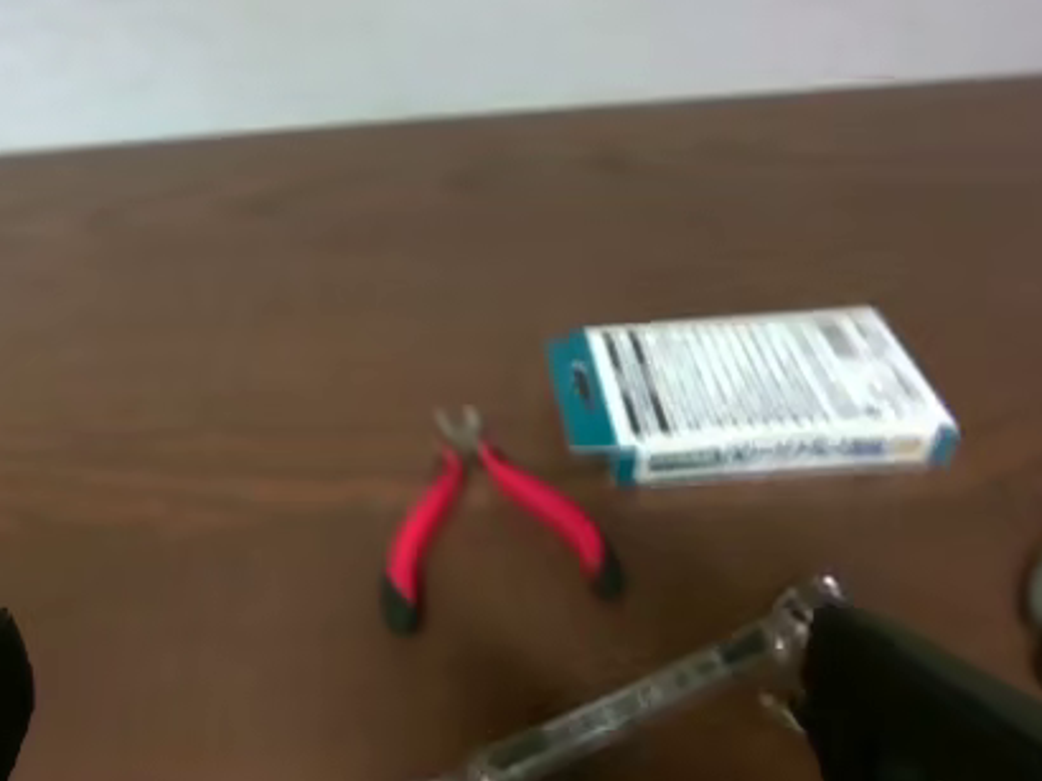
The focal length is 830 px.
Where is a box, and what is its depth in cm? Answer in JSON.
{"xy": [766, 395], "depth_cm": 33.1}
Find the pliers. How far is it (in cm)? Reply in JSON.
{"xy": [466, 451], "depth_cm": 35.3}
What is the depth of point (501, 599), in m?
0.301
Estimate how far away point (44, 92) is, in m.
0.571
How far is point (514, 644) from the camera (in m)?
0.287
